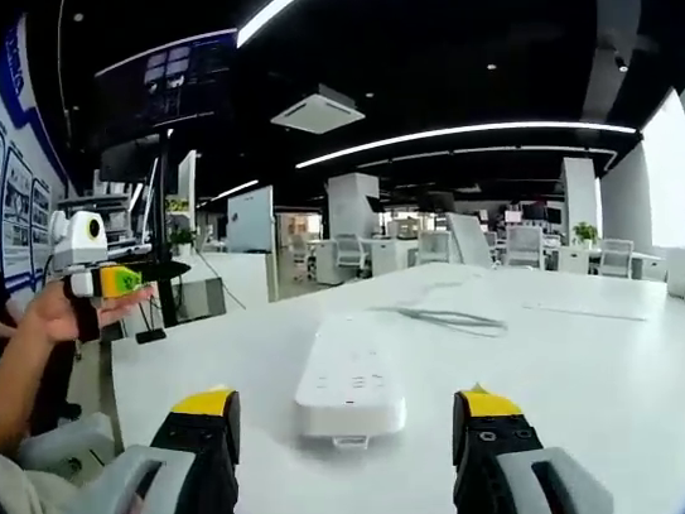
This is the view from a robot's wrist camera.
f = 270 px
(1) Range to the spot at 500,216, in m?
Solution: Estimated at 5.52 metres.
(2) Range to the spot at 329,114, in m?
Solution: Estimated at 3.15 metres.
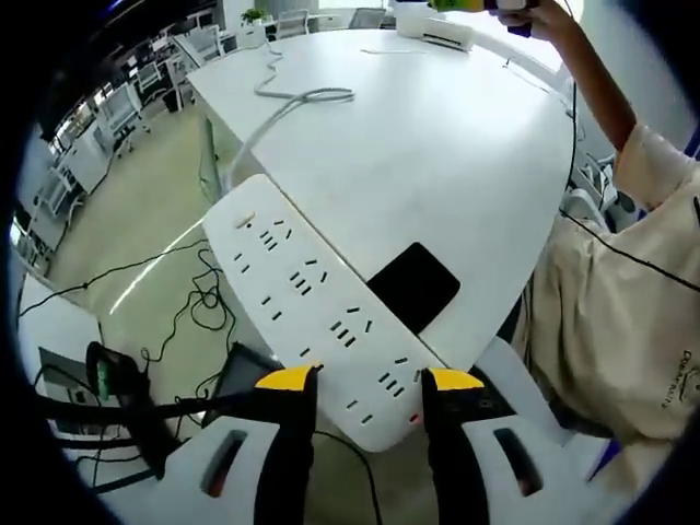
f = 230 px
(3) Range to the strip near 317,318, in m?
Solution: Estimated at 0.13 metres.
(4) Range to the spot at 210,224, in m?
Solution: Estimated at 0.16 metres.
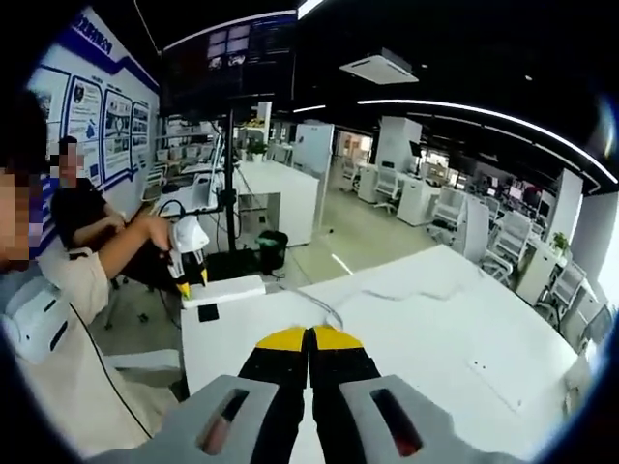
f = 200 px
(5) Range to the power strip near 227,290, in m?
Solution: Estimated at 0.48 metres.
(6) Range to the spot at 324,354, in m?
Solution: Estimated at 0.08 metres.
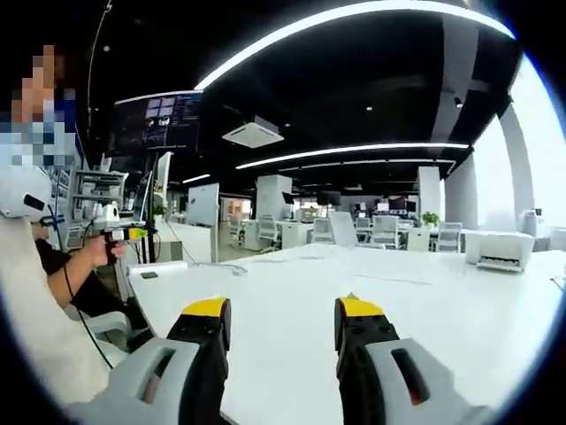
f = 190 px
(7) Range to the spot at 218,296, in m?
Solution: Estimated at 0.39 metres.
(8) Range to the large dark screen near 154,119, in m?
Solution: Estimated at 0.72 metres.
